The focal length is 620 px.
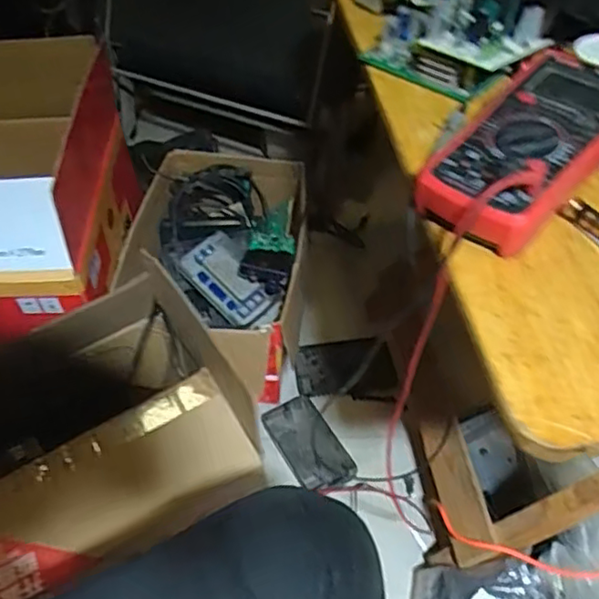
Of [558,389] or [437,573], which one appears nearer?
[558,389]

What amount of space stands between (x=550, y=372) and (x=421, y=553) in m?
0.542

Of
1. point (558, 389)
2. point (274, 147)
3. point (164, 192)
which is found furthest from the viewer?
point (274, 147)

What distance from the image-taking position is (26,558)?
548mm

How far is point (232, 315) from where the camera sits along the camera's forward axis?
922mm

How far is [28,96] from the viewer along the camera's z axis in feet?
3.163

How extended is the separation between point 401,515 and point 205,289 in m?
0.427

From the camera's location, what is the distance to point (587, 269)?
420 mm

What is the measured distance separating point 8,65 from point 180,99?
38.0cm

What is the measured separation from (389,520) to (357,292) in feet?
1.382

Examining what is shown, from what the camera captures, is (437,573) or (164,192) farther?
(164,192)

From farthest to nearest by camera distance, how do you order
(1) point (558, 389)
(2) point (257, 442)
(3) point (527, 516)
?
(3) point (527, 516) > (2) point (257, 442) > (1) point (558, 389)

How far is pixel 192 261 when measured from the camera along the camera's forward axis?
3.112ft

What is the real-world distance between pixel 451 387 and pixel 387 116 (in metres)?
0.503

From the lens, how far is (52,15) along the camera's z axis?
1.240m

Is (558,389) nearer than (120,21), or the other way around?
(558,389)

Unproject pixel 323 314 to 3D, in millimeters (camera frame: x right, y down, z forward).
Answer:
(42, 28, 1121)

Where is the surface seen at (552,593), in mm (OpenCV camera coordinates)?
(286, 334, 718)

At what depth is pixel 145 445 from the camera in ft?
1.992

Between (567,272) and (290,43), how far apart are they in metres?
0.868

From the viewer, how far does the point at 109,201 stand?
90.9 centimetres

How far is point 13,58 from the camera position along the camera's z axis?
0.905 meters

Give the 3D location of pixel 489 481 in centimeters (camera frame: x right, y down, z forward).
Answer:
(26.5, 25.6, 88.3)
